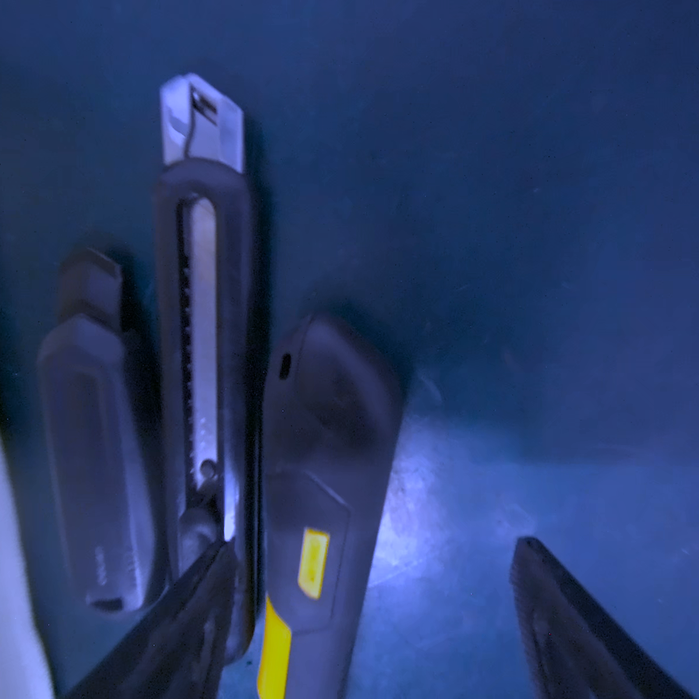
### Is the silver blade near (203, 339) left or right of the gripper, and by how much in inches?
2 left

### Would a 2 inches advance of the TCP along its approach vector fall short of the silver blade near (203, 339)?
No

